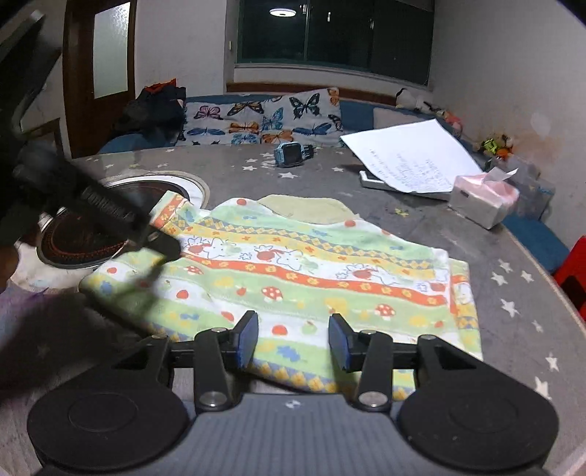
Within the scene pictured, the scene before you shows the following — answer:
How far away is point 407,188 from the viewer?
1.236 feet

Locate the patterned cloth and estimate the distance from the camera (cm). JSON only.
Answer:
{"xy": [293, 270], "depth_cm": 20.2}

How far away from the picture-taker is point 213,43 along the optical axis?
1.560 m

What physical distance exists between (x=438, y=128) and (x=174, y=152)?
0.582 meters

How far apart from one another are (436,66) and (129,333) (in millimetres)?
3251

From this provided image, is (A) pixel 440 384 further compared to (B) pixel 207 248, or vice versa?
(B) pixel 207 248

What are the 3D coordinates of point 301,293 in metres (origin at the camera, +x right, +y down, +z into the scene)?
(0.005, 0.027, 0.185)

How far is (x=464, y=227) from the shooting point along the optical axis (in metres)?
0.325

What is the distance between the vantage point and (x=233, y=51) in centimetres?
192.7

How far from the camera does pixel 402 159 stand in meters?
0.436

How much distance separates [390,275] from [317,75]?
2.571 m

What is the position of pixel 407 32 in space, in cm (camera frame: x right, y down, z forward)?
(121.7, -236.4, 200.1)

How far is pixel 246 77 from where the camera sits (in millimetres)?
2118

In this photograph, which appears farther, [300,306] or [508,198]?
[508,198]

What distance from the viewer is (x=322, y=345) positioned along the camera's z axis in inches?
6.15

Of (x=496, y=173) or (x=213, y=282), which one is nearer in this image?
(x=213, y=282)

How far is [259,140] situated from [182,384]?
5.978 ft

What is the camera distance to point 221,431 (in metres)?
0.045
